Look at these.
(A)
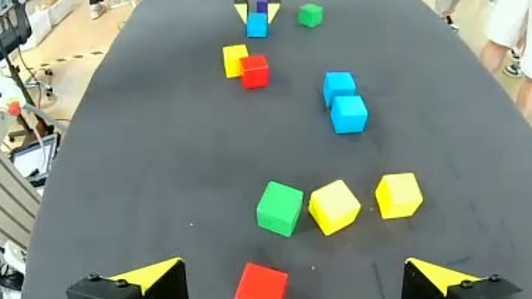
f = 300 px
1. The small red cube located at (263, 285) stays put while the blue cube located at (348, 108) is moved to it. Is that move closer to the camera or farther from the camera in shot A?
Closer.
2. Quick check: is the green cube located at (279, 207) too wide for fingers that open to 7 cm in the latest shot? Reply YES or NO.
NO.
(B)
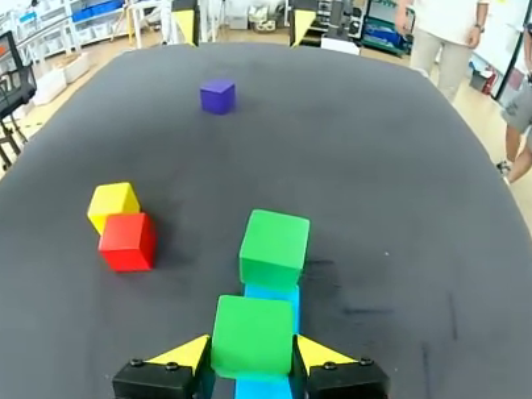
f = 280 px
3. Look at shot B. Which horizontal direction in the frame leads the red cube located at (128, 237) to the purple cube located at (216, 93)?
Right.
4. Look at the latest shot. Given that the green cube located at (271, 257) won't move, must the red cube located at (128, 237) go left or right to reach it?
Right.
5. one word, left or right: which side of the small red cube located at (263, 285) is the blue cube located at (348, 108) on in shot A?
Right.
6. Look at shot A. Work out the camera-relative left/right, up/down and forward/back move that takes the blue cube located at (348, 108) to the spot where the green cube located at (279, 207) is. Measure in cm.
6.6 cm to the left / 9.1 cm down / 8.1 cm back.
